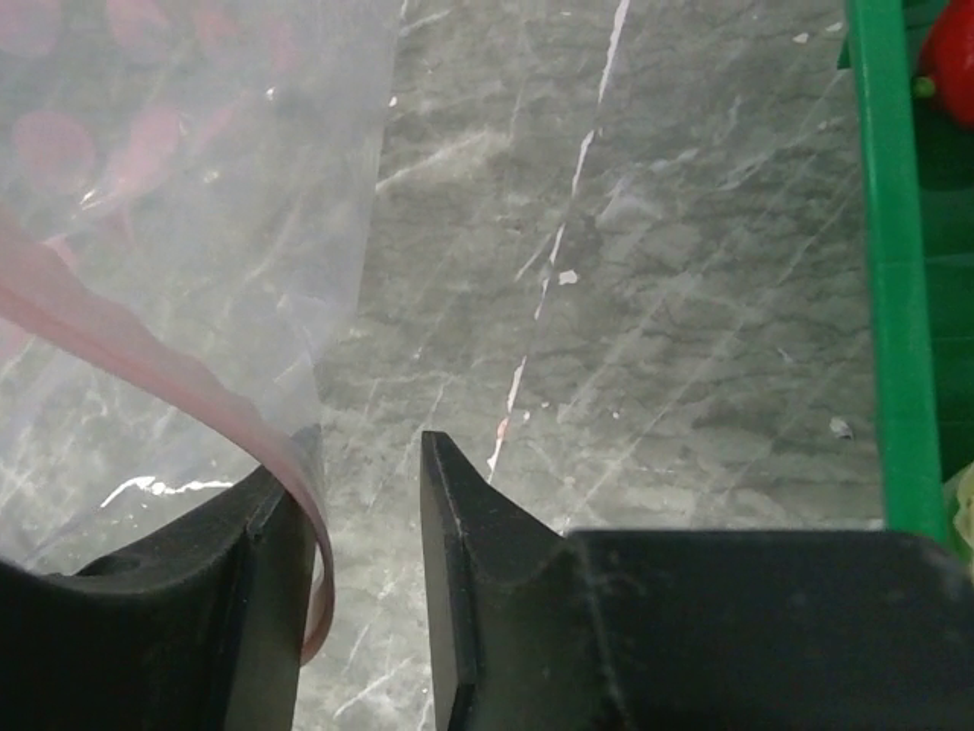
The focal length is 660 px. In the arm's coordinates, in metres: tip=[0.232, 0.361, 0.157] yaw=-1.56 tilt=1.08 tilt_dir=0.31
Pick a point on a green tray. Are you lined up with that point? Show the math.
Green tray: pixel (944, 175)
Going straight down, the gripper lands at: (557, 447)
Offset right in the image ≈ 0.135 m
Offset up in the image ≈ 0.090 m
Image right, in the arm's axes = (cos(yaw), sin(yaw)) = (cos(-1.56), sin(-1.56)) = (0.011, -1.000)
Image up, in the arm's axes = (-sin(yaw), cos(yaw)) = (1.000, 0.011)
Move = offset right · image right + offset up · image up = 0.135 · (0.011, -1.000) + 0.090 · (1.000, 0.011) = (0.091, -0.134) m
Target = tip + move = (0.232, 0.361) + (0.091, -0.134) = (0.323, 0.227) m
Length of the move = √(0.091² + (-0.134)²) = 0.162 m
Lined up (within 0.02 m)? 0.162 ≥ 0.02, so no
